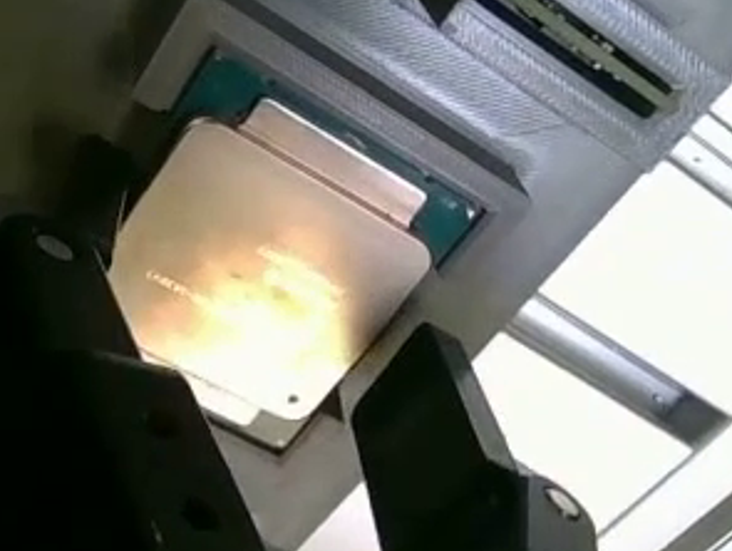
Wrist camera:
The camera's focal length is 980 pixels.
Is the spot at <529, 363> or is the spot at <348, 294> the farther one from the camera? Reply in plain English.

Comparing the spot at <529, 363> with the spot at <348, 294>, the object at greater depth is the spot at <529, 363>.

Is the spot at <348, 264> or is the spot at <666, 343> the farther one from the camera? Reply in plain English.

Comparing the spot at <348, 264> with the spot at <666, 343>, the object at greater depth is the spot at <666, 343>.

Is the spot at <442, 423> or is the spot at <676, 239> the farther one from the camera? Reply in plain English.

Comparing the spot at <442, 423> with the spot at <676, 239>, the object at greater depth is the spot at <676, 239>.

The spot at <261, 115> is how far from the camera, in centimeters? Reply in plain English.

From the viewpoint of this photo, the spot at <261, 115> is 13.3 centimeters away.

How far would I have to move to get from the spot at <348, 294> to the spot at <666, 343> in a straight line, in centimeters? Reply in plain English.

Taking depth into account, the spot at <348, 294> and the spot at <666, 343> are 7.0 centimeters apart.

